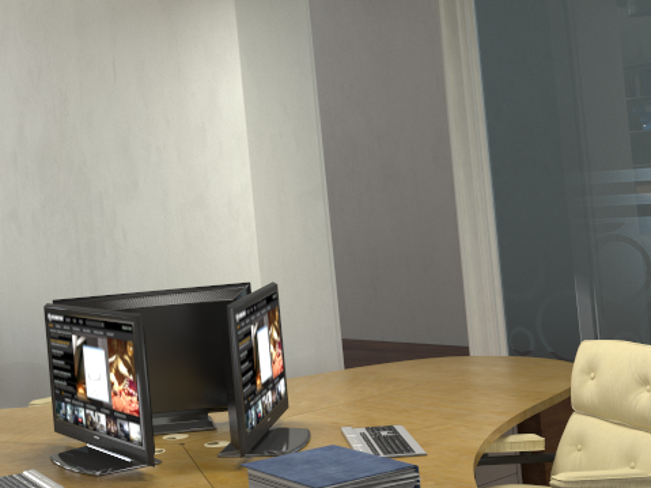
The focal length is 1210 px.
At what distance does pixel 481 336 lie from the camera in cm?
778

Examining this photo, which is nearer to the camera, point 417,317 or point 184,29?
point 184,29

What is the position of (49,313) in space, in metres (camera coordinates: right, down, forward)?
(-1.06, 0.27, 4.59)

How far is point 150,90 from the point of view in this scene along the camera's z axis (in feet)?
22.9

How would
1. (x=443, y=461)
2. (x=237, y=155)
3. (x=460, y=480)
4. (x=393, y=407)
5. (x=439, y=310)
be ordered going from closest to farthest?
(x=460, y=480) → (x=443, y=461) → (x=393, y=407) → (x=237, y=155) → (x=439, y=310)

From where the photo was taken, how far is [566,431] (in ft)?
15.5

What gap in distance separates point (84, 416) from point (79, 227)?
335 centimetres

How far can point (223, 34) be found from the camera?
21.3ft

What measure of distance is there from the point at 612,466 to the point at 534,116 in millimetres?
3401

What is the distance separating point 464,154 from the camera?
7.72 meters

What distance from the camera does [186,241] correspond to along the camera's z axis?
6873 mm

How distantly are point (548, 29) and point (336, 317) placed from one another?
2111 millimetres

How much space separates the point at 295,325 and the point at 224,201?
77 centimetres

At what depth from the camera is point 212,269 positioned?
6742 millimetres

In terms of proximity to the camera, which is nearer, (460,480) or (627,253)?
(460,480)

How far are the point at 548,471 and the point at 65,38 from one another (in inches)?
158

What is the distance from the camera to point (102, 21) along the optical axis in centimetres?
722

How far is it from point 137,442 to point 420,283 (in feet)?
26.0

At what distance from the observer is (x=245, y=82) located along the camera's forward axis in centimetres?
645

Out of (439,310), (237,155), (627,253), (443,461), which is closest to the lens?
(443,461)

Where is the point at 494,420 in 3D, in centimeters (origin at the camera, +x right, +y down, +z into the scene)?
(60, 65, 469)

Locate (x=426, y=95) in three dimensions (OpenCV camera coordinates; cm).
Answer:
(92, -139, 1155)

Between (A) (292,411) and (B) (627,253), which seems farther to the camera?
(B) (627,253)
